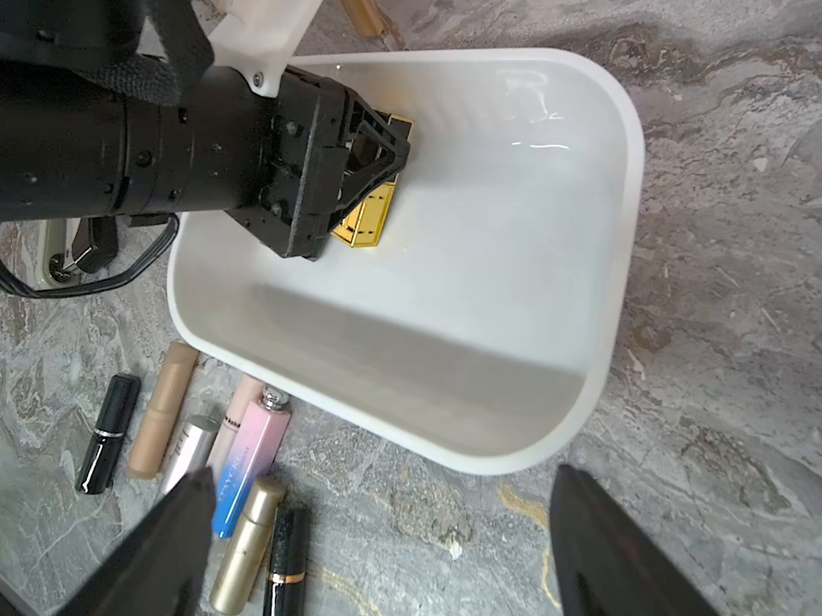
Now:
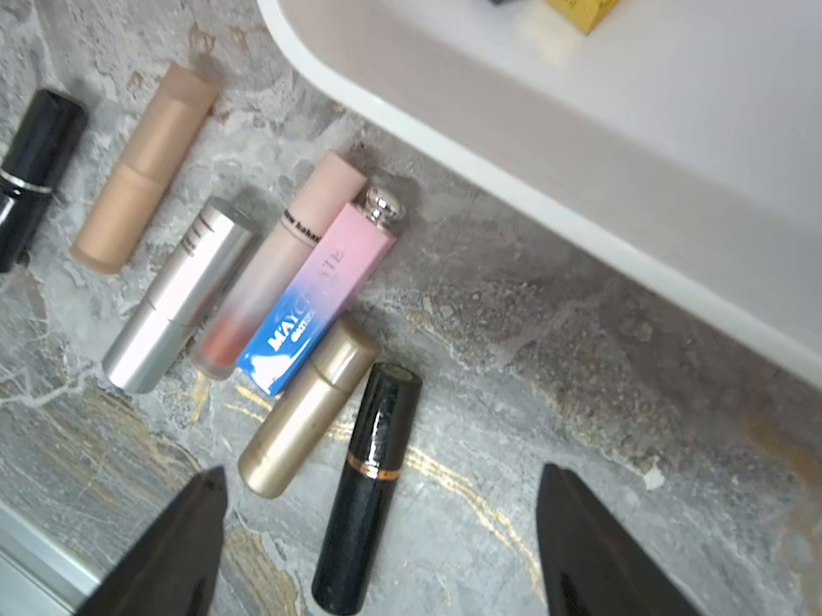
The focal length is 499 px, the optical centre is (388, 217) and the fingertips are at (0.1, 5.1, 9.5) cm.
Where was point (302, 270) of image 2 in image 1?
[232, 449]
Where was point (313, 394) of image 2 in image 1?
[245, 531]
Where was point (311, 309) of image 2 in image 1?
[240, 474]
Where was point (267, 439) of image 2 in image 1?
[225, 570]
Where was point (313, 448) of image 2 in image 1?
[253, 574]
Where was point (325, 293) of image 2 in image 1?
[246, 462]
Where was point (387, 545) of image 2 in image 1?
out of view
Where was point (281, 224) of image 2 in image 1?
[223, 423]
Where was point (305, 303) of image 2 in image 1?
[235, 470]
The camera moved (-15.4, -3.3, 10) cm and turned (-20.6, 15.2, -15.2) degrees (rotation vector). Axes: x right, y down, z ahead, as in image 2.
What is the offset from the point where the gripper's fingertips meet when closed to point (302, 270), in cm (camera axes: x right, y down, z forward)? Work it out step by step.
In image 1: (232, 449)
Lens distortion: small
Corrected for the turn = (232, 449) rotated by (20.6, -15.2, 15.2) degrees = (54, 205)
Parallax in x = 54 − 302 = -248 px
Pixels from centre = 54 − 388 = -334 px
Depth = (focal length × move right − pixels from centre × move ahead) / parallax = (499 × (-15.4) − (-334) × 10) / (-248) = (-7684.6 − (-3340)) / (-248) = -4344.6 / (-248) = 17.5 cm
Right of the camera ≈ -3.0 cm
Down from the camera ≈ 1.7 cm
From the fingertips = (right, down, depth) − fingertips = (-3.0, 1.7, 17.5) − (0.1, 5.1, 9.5) = (-3.1, -3.4, 8.0) cm
Between the fingers? no
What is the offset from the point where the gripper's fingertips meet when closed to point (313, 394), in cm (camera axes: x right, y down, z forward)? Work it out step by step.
In image 1: (245, 531)
Lens distortion: small
Corrected for the turn = (245, 531) rotated by (20.6, -15.2, 15.2) degrees = (61, 281)
Parallax in x = 61 − 313 = -252 px
Pixels from centre = 61 − 388 = -327 px
Depth = (focal length × move right − pixels from centre × move ahead) / parallax = (499 × (-15.4) − (-327) × 10) / (-252) = (-7684.6 − (-3270)) / (-252) = -4414.6 / (-252) = 17.5 cm
Right of the camera ≈ -2.6 cm
Down from the camera ≈ 5.8 cm
From the fingertips = (right, down, depth) − fingertips = (-2.6, 5.8, 17.5) − (0.1, 5.1, 9.5) = (-2.7, 0.7, 8.0) cm
Between the fingers? no
